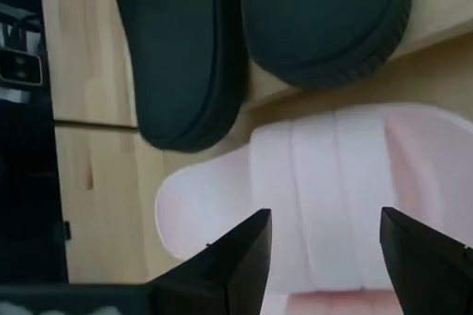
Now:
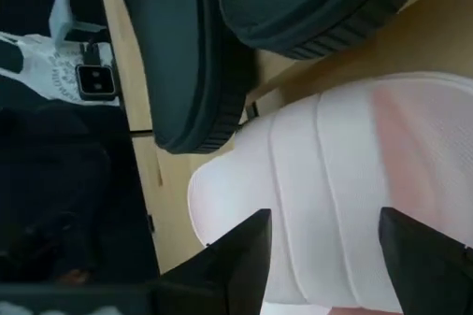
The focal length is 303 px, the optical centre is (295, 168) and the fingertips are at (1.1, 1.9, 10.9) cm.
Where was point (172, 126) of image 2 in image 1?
[169, 124]
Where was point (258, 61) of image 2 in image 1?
[252, 80]
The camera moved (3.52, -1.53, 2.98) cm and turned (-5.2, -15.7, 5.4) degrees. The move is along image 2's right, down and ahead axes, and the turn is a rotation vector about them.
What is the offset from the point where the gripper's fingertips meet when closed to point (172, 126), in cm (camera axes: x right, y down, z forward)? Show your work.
Same point in image 1: (169, 124)
Lens distortion: small
With the camera's turn undone = (169, 124) rotated by (5.2, 15.7, -5.4) degrees = (253, 107)
Shift in x = 253 - 172 = 81 px
Pixels from centre = 253 - 295 = -42 px
Depth = (focal length · move right - pixels from centre · move ahead) / shift = (303 · 3.52 - (-42) · 2.98) / 81 = (1066.56 - (-125.16)) / 81 = 1191.72 / 81 = 14.7 cm
Right of the camera = (x - centre x) · depth / focal length = (172 - 295) · 14.7 / 303 = -6.0 cm
Down from the camera = (y - centre y) · depth / focal length = (126 - 168) · 14.7 / 303 = -2.0 cm
Offset = (right, down, depth) - fingertips = (-6.0, -2.0, 14.7) - (1.1, 1.9, 10.9) = (-7.1, -3.9, 3.8) cm
If I closed now, would that point be between the fingertips? no
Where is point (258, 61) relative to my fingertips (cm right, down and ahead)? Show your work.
Same point in image 1: (252, 80)
Lens distortion: small
With the camera's turn undone = (252, 80) rotated by (5.2, 15.7, -5.4) degrees = (326, 50)
Shift in x = 326 - 258 = 68 px
Pixels from centre = 326 - 295 = 31 px
Depth = (focal length · move right - pixels from centre · move ahead) / shift = (303 · 3.52 - 31 · 2.98) / 68 = (1066.56 - 92.38) / 68 = 974.18 / 68 = 14.3 cm
Right of the camera = (x - centre x) · depth / focal length = (258 - 295) · 14.3 / 303 = -1.7 cm
Down from the camera = (y - centre y) · depth / focal length = (61 - 168) · 14.3 / 303 = -5.0 cm
Offset = (right, down, depth) - fingertips = (-1.7, -5.0, 14.3) - (1.1, 1.9, 10.9) = (-2.8, -6.9, 3.4) cm
If I closed now, would that point be between the fingertips? no
